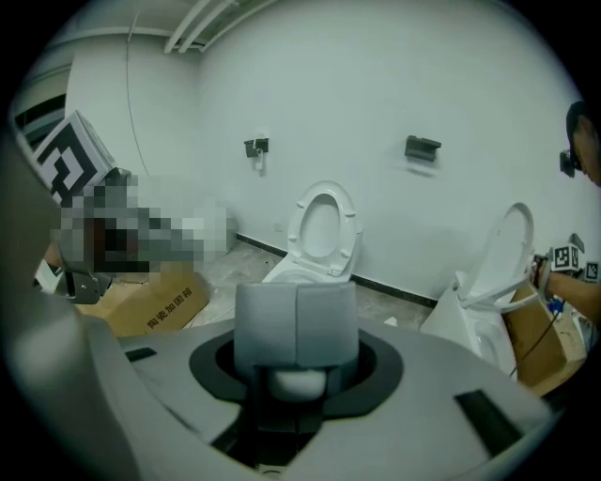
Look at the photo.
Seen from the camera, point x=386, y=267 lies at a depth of 957 millimetres.
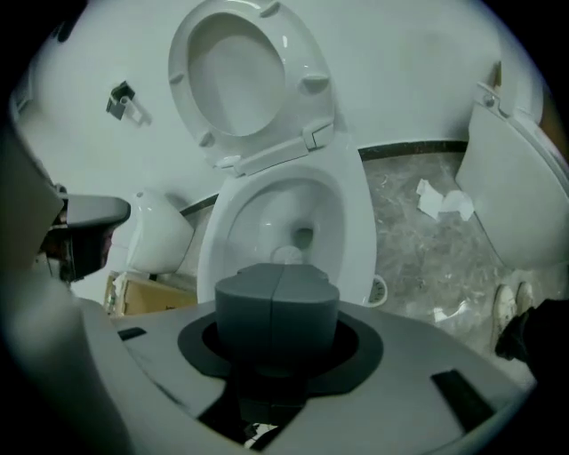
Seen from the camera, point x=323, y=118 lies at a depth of 225 millimetres.
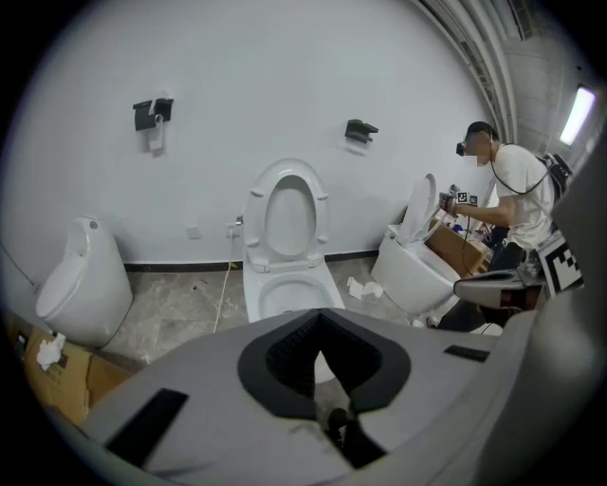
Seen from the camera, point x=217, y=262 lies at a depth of 921 millimetres.
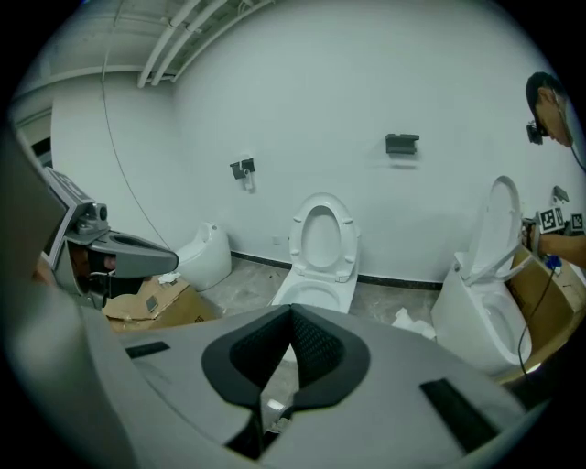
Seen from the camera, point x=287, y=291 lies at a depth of 696 millimetres.
